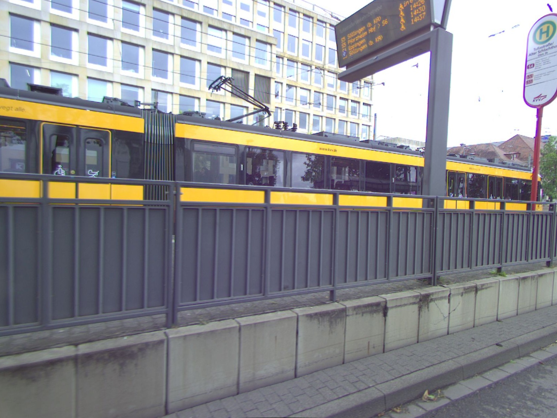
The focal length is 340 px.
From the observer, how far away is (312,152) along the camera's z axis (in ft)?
40.9

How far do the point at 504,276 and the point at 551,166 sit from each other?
88.1 metres

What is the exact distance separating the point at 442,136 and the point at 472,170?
52.5 ft

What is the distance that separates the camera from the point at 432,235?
3790 millimetres

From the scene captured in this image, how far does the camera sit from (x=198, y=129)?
1035 cm

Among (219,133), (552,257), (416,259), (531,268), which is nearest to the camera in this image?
(416,259)

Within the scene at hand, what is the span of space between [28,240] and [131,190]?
799cm

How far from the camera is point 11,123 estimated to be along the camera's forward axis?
9503mm

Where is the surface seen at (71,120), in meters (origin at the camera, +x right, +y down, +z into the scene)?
(-5.18, -2.12, 8.68)

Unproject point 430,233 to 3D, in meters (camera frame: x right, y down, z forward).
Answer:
(1.67, 0.26, 3.74)

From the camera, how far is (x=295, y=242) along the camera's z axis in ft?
9.43

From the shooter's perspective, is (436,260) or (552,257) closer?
(436,260)

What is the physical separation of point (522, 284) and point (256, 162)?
10747 mm

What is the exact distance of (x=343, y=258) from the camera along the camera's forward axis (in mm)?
3107

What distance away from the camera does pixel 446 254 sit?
3923 mm

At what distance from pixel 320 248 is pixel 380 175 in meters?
12.2

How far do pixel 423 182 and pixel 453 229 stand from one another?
2.20 feet

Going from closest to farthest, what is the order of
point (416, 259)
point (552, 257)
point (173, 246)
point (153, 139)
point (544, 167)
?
1. point (173, 246)
2. point (416, 259)
3. point (552, 257)
4. point (153, 139)
5. point (544, 167)

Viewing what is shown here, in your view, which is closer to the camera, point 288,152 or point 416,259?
point 416,259

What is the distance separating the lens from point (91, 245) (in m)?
2.09

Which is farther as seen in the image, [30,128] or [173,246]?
[30,128]

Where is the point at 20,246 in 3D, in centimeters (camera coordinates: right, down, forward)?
(-142, 20, 191)

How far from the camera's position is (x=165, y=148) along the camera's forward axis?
32.9 ft
